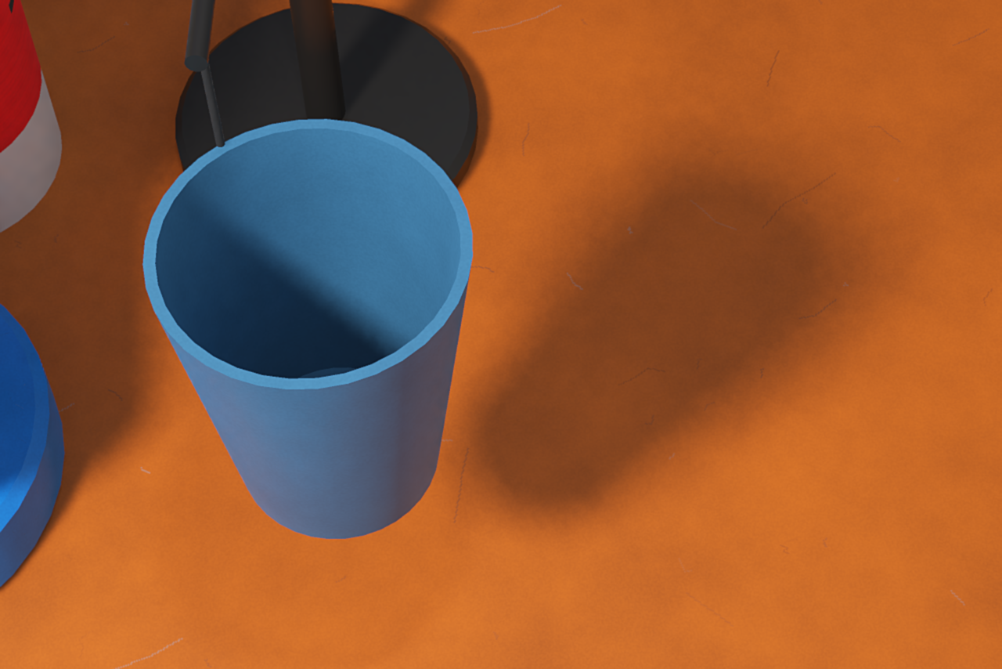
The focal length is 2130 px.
- Any idea how wide the cup at (316, 300) is?
A. 78 mm
B. 115 mm
- A. 78 mm
